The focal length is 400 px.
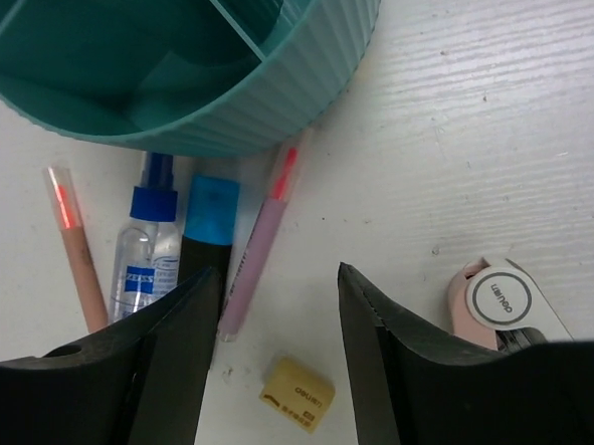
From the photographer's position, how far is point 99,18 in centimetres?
14.4

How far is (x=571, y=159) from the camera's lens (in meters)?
0.169

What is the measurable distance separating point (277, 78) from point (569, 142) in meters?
0.134

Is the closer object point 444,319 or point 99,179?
point 444,319

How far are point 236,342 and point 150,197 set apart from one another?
89 mm

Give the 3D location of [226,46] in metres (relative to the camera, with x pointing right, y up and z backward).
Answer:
(-0.028, 0.070, -0.158)

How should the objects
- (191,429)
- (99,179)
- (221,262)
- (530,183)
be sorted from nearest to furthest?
(191,429), (530,183), (221,262), (99,179)

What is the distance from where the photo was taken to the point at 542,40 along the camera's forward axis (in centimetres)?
16.9

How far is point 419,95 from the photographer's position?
18.3cm

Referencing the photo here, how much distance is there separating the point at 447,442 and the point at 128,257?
17.9cm

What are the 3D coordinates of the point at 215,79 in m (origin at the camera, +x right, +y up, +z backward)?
(-0.037, 0.065, -0.181)

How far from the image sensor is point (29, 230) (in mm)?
247

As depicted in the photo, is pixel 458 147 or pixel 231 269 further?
pixel 231 269

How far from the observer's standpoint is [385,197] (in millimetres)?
190

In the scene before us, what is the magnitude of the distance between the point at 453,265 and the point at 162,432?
0.475 feet

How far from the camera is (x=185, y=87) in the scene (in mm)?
185

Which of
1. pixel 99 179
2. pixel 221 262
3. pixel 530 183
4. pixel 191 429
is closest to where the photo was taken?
pixel 191 429

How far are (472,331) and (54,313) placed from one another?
0.786 feet

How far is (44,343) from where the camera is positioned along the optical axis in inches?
9.81

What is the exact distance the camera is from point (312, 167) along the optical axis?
0.198 m

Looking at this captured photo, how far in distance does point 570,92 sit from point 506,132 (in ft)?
0.095

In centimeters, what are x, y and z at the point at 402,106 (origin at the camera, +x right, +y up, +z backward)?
(4.9, 5.4, -18.5)
